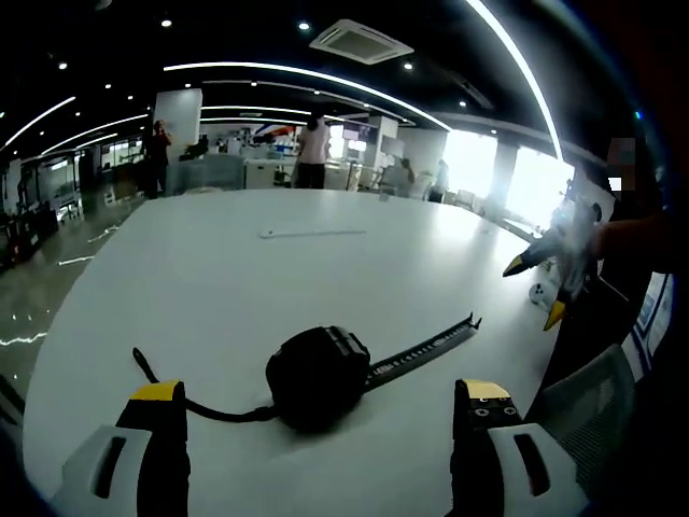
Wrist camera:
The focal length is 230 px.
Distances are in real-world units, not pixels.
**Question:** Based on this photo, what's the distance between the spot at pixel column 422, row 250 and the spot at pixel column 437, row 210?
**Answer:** 32.0 inches

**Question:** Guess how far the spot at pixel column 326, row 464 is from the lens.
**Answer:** 5.4 inches

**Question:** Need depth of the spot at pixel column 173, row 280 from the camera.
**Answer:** 12.3 inches

